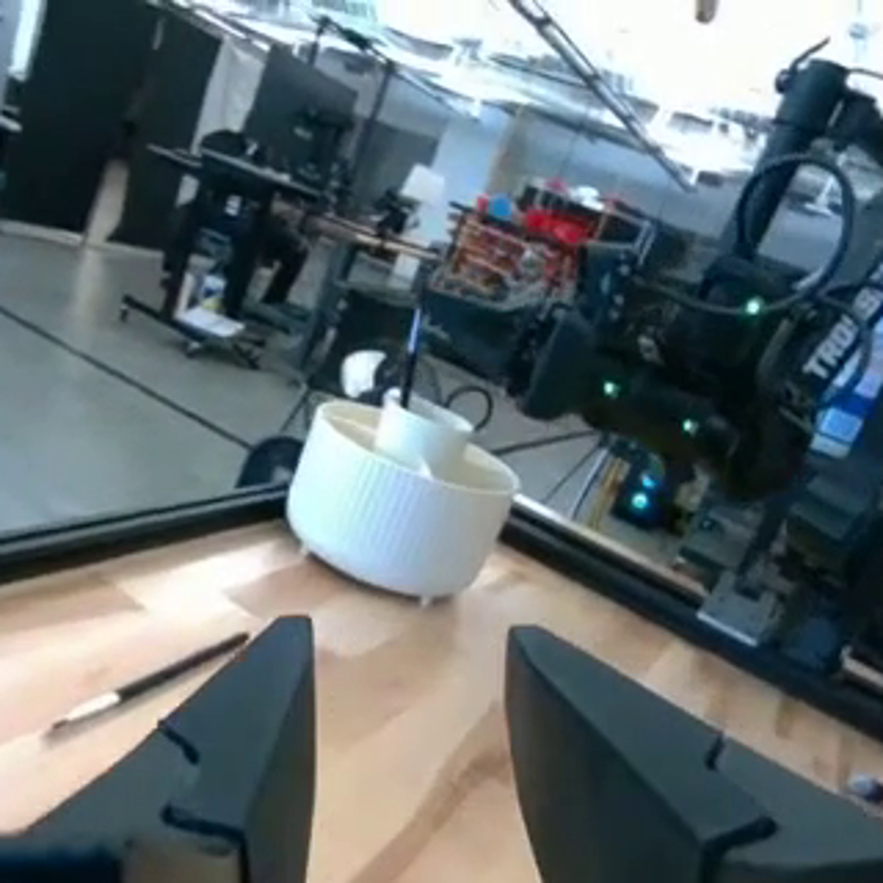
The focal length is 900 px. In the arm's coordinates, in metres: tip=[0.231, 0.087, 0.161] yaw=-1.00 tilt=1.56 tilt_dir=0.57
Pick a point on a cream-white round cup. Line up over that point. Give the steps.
Cream-white round cup: pixel (395, 498)
Going straight down, the gripper lands: below the picture
Error right in the picture: about 0.049 m
Error up in the picture: about 0.343 m
Picture right, in the arm's axes = (cos(yaw), sin(yaw)) = (cos(-1.00), sin(-1.00)) = (0.540, -0.841)
Picture up, in the arm's axes = (-sin(yaw), cos(yaw)) = (0.841, 0.540)
Move = error right * picture right + error up * picture up = 0.049 * (0.540, -0.841) + 0.343 * (0.841, 0.540) = (0.315, 0.144) m
Goal = tip + move = (0.231, 0.087) + (0.315, 0.144) = (0.546, 0.231) m
Distance to move = sqrt(0.315^2 + 0.144^2) = 0.346 m
Lined up to begin with (within 0.02 m)? 0.346 >= 0.02, so no
